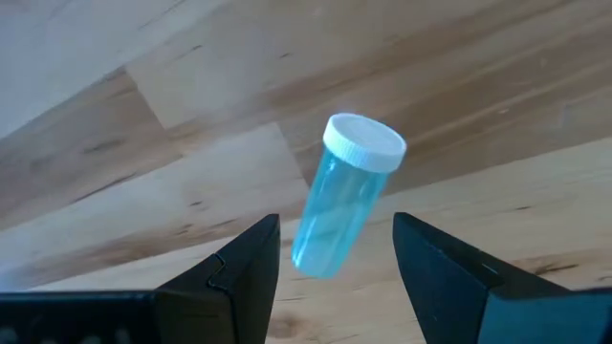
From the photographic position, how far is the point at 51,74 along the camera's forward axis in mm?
132

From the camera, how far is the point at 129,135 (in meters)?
0.14

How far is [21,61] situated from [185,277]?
0.14 meters

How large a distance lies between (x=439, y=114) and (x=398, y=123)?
0.54 inches

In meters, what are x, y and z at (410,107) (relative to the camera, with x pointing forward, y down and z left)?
(0.106, -0.022, -0.034)

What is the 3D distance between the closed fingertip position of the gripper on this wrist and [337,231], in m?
0.004

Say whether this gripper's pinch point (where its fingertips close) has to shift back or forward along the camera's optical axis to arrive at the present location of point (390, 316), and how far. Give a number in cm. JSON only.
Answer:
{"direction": "forward", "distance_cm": 4.3}

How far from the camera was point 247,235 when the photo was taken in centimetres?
8.5

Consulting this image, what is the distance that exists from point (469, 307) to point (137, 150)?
0.14 meters

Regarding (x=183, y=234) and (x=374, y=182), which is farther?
(x=183, y=234)

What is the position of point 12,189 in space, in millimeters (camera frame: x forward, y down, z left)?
(174, 10, 170)

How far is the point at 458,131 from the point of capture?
106 mm

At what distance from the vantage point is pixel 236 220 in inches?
5.75

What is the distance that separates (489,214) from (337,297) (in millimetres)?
81

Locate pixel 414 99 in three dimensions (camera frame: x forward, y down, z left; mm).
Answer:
(105, -25, -34)

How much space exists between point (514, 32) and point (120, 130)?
15.5 centimetres

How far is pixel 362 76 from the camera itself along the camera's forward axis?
105 mm

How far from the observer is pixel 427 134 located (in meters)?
0.11

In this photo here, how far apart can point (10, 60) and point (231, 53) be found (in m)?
0.10

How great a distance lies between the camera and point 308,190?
130 mm

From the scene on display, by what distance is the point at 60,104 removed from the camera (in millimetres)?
138

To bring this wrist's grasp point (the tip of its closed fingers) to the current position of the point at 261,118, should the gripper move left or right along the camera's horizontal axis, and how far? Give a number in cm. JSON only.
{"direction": "left", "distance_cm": 3.0}

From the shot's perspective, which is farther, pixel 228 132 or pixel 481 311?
pixel 228 132

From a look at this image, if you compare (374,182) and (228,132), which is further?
(228,132)

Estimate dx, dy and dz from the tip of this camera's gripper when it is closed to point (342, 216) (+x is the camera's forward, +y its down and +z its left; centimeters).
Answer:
(-0.1, -0.3, 0.0)

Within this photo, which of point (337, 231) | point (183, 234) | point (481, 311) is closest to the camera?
point (481, 311)

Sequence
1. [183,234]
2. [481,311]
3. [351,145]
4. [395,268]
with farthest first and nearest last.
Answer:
[183,234] > [395,268] > [351,145] > [481,311]
